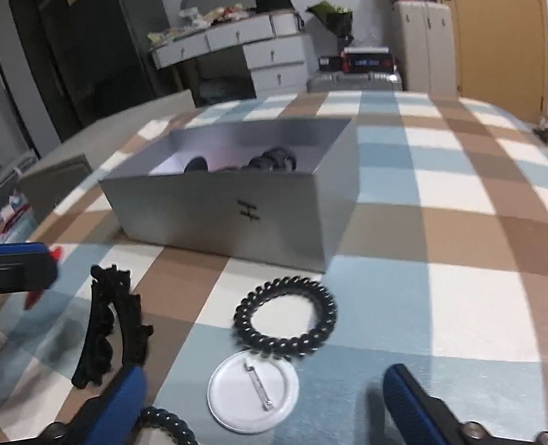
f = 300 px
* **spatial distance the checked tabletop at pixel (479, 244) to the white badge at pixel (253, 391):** 16.7 centimetres
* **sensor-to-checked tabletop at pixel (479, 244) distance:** 16.8 centimetres
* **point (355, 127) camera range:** 20.4 centimetres
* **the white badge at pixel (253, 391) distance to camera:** 12.0 centimetres
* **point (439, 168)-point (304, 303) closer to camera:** Point (304, 303)
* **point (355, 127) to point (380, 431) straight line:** 18.6 centimetres
